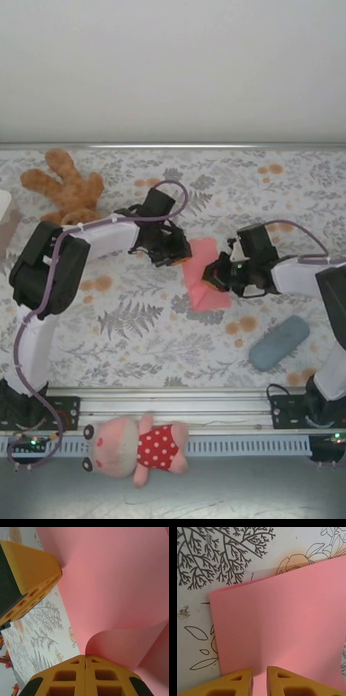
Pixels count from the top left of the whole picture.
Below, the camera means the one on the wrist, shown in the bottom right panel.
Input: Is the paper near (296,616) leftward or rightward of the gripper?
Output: right
